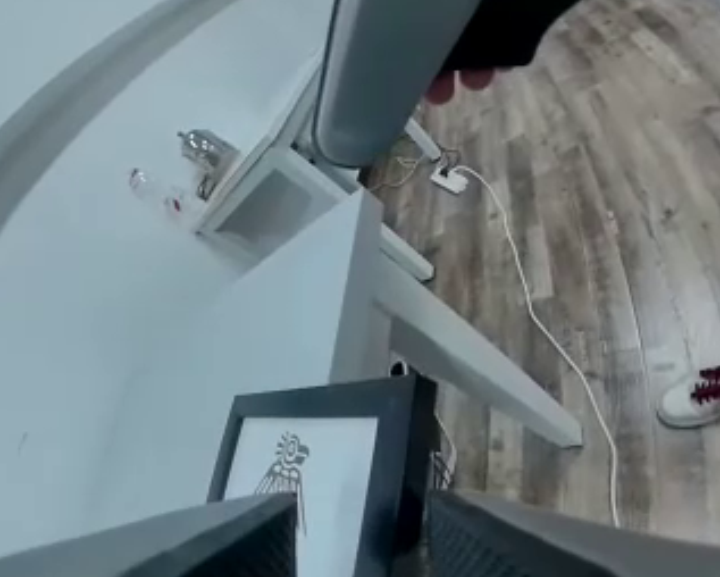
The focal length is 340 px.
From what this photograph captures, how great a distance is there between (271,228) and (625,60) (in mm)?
1629

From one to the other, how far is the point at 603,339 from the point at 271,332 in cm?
78.4

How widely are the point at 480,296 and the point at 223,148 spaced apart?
3.573 feet

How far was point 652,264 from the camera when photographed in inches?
26.72

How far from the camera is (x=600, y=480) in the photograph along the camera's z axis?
0.545 metres

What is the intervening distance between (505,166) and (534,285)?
1.897ft

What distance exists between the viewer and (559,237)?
0.925m

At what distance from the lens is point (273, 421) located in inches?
6.04

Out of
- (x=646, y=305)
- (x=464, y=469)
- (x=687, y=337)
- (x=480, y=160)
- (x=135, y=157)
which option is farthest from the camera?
(x=480, y=160)

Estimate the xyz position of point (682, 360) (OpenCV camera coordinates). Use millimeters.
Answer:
(671, 129, 539)

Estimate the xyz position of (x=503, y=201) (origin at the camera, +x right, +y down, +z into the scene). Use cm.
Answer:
(50.7, -32.2, 117.1)

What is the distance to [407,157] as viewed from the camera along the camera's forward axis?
1871mm

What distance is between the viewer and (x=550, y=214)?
988 millimetres

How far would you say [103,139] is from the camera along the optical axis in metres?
1.074

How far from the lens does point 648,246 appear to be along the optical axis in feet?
2.319

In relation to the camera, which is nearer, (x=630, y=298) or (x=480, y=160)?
(x=630, y=298)

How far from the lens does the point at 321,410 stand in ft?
0.455

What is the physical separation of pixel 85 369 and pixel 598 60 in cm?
218.1

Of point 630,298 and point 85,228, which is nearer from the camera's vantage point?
point 630,298

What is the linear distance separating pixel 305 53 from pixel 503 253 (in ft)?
6.521

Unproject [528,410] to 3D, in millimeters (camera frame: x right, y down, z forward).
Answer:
(249, 175, 451)

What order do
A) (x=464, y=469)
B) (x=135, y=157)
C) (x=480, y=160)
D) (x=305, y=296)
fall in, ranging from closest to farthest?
(x=305, y=296), (x=464, y=469), (x=135, y=157), (x=480, y=160)

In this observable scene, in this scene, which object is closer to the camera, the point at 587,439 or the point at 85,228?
the point at 587,439
